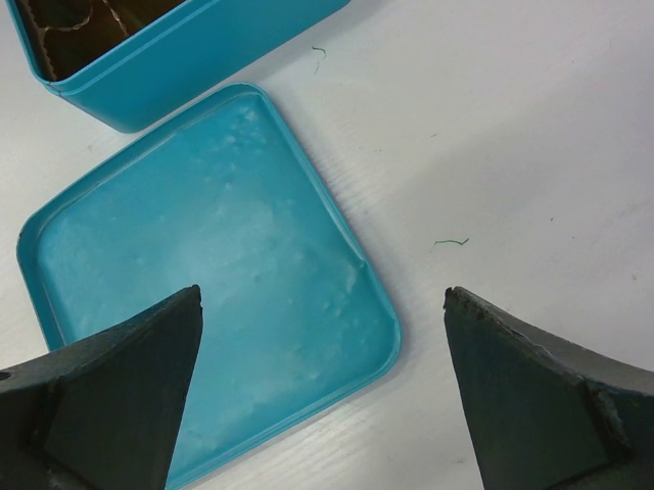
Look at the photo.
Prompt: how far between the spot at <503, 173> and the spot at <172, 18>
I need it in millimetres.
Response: About 182 millimetres

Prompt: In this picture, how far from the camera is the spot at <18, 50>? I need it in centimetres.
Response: About 31.1 centimetres

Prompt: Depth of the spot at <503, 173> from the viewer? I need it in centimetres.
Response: About 22.5 centimetres

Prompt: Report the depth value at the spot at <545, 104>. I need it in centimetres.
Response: About 22.6 centimetres

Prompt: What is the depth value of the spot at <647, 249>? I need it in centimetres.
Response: About 20.6 centimetres

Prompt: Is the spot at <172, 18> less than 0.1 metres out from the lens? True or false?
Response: False

